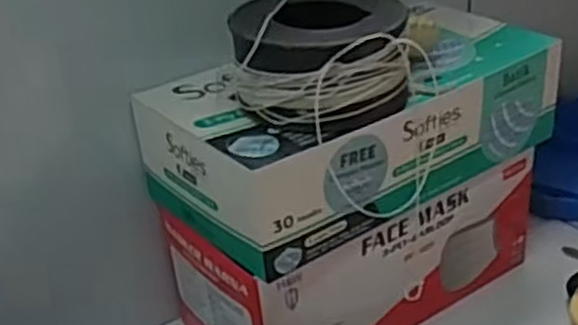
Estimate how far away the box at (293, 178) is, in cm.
42.4
